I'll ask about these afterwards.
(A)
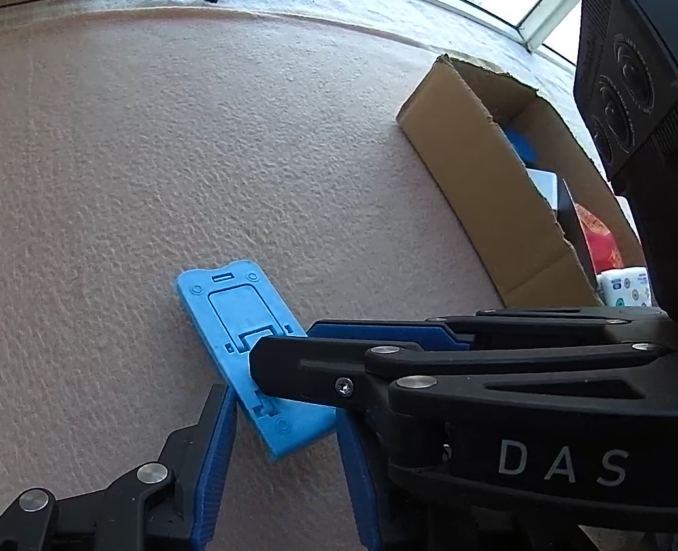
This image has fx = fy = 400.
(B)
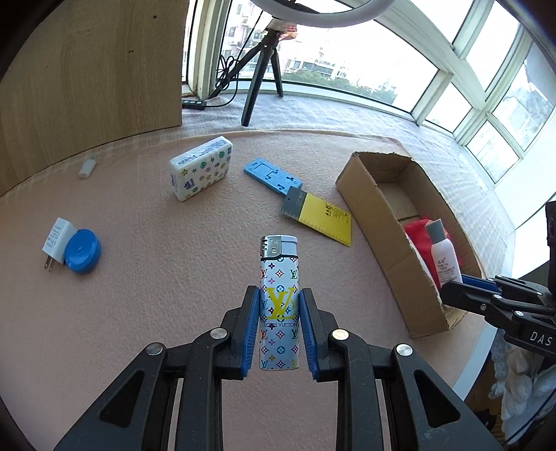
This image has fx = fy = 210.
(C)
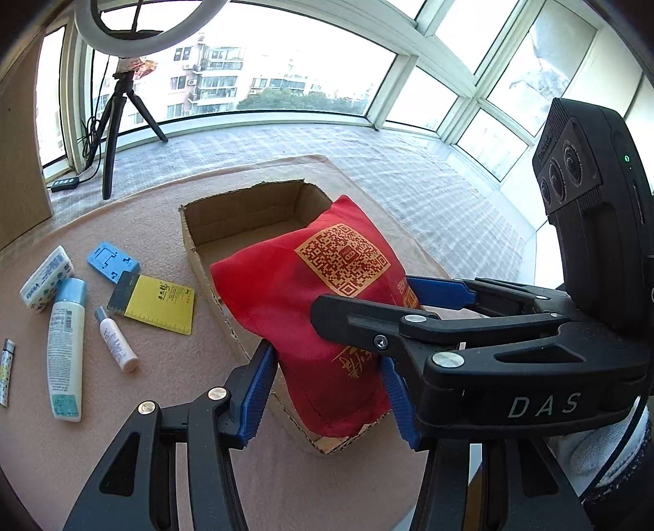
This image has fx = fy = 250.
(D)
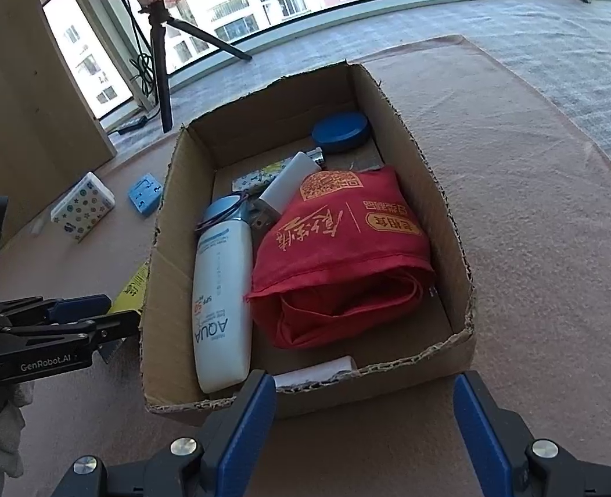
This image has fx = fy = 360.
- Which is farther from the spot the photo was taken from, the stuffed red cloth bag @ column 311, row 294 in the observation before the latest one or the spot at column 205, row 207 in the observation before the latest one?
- The spot at column 205, row 207 in the observation before the latest one.
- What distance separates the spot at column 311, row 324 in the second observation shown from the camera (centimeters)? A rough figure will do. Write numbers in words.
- Nine centimetres.
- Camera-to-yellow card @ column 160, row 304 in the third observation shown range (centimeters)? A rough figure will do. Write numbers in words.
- Twenty-one centimetres.
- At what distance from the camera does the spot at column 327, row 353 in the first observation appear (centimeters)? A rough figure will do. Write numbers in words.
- Ten centimetres.
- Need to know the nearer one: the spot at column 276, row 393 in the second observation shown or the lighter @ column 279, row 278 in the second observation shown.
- The lighter @ column 279, row 278 in the second observation shown.
